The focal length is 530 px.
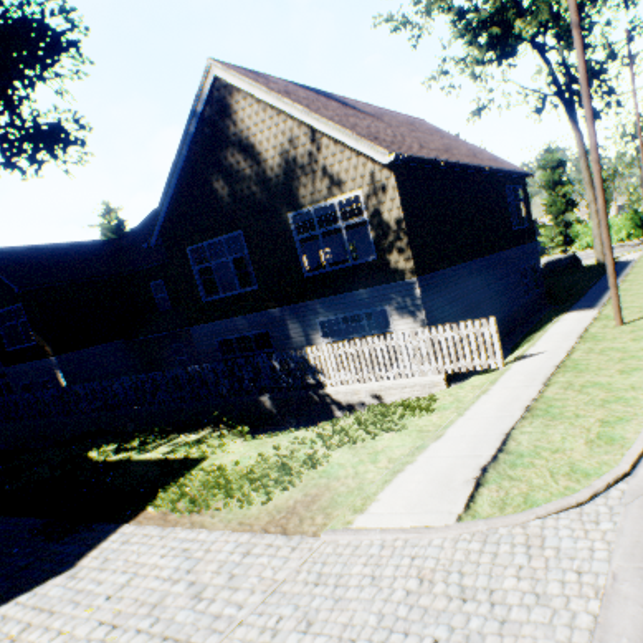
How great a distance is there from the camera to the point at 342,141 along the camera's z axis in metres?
15.9

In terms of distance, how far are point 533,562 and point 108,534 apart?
266 inches

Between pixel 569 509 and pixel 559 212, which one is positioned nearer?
pixel 569 509

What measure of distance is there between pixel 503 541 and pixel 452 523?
700mm

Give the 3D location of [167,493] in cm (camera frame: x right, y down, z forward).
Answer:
(-273, 314, 979)

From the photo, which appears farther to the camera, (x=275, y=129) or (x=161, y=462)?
(x=275, y=129)

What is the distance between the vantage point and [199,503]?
28.8ft

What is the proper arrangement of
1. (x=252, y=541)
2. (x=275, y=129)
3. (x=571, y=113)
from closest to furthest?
(x=252, y=541), (x=275, y=129), (x=571, y=113)

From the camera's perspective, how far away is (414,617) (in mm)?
4276

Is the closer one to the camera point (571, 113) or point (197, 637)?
point (197, 637)

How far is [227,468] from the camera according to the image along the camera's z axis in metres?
10.4

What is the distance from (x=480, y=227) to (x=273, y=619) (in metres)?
18.5

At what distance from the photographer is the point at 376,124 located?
19.7m

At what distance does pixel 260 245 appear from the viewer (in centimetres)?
1900

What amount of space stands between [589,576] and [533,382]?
6.44 m

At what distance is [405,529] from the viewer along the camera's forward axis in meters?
5.76

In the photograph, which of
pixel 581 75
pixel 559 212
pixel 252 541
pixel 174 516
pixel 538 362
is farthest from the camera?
pixel 559 212

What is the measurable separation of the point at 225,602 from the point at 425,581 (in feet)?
7.29

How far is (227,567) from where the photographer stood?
6.32m

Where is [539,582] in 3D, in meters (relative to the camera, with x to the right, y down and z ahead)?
(1.91, 2.30, 4.22)

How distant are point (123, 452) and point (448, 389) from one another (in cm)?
846

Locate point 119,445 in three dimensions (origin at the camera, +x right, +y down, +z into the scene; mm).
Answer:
(-5424, 3470, 15181)

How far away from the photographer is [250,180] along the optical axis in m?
18.7
